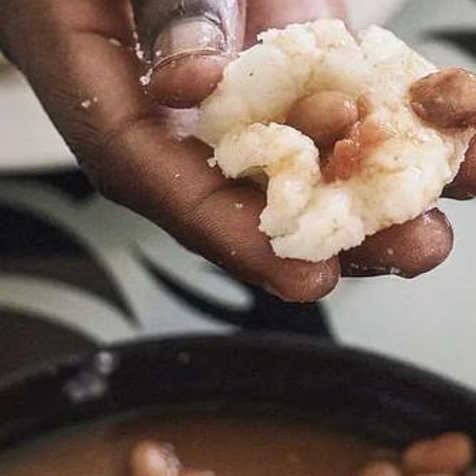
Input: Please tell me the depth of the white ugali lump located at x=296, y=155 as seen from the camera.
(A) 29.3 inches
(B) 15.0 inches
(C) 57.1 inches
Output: B
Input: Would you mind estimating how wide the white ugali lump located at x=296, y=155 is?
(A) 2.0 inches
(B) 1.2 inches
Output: A
